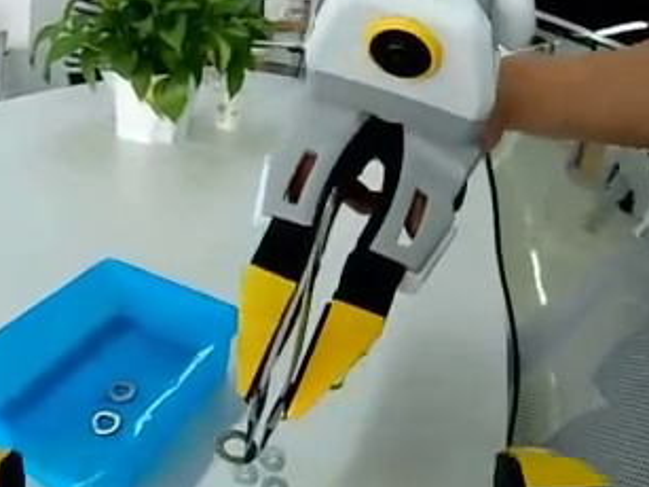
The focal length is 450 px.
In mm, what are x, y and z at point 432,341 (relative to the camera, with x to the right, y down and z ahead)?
(100, 88, 394)

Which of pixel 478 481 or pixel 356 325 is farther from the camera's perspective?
pixel 478 481

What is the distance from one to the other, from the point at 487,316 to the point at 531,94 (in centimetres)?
26.4

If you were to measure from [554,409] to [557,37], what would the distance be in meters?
6.396

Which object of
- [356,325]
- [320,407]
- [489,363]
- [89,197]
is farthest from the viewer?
[89,197]

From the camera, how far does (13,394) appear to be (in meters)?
0.227

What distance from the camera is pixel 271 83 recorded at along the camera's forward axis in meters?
1.606

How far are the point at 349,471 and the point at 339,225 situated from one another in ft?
1.168

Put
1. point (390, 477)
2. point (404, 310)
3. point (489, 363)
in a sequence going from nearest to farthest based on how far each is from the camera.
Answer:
point (390, 477) < point (489, 363) < point (404, 310)

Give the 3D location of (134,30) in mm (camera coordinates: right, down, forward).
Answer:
(-286, -339, 599)

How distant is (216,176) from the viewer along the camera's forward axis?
649 millimetres

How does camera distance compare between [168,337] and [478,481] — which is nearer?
[478,481]

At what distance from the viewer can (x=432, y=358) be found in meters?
0.372

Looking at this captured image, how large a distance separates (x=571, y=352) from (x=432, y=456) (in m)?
0.171

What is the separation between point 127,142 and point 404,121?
674 mm

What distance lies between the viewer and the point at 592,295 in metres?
0.360

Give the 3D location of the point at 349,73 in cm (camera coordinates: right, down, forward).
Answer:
(1.1, -6.6, 16.6)

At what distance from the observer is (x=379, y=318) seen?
0.160m

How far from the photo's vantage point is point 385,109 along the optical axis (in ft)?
0.588

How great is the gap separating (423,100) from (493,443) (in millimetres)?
257

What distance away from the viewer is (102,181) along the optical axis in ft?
1.848

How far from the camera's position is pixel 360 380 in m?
0.333

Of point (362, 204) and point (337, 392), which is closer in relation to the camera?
point (362, 204)
